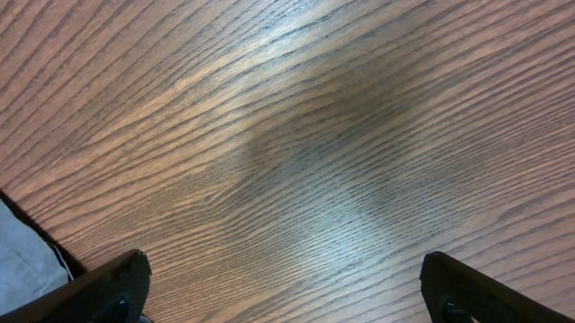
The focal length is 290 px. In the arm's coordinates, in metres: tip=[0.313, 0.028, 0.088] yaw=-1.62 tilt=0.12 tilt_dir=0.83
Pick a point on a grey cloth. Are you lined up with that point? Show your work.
Grey cloth: at (32, 273)
Where the gripper would land: (300, 162)
Offset right in the image ~ -0.231 m
Offset up in the image ~ -0.112 m
Image right, in the arm's axes = (cos(yaw), sin(yaw)) = (cos(-1.62), sin(-1.62)) = (-0.049, -0.999)
Image up, in the arm's axes = (-sin(yaw), cos(yaw)) = (0.999, -0.049)
Move = offset right * image right + offset up * image up = -0.231 * (-0.049, -0.999) + (-0.112) * (0.999, -0.049) = (-0.101, 0.236) m
Target = tip + move = (0.313, 0.028) + (-0.101, 0.236) = (0.212, 0.264) m
Distance to move = sqrt((-0.101)**2 + 0.236**2) = 0.257 m
Lined up (within 0.02 m)? 0.257 >= 0.02, so no
